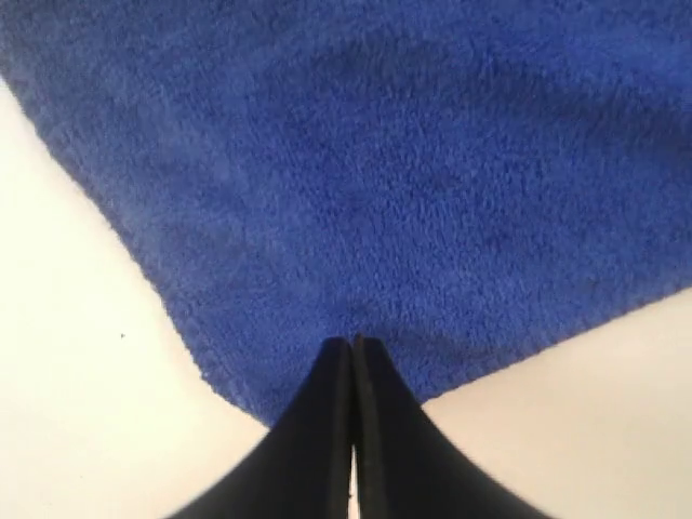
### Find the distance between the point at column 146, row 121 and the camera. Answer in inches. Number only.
4.7

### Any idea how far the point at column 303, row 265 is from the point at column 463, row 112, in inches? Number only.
2.0

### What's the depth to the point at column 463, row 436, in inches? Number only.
5.8

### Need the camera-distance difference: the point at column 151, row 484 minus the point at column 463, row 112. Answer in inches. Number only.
1.2

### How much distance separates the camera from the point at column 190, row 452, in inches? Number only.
5.7

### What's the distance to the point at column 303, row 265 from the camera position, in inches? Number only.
5.1

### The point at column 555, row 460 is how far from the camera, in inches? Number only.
5.9

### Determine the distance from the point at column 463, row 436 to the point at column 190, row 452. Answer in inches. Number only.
2.9

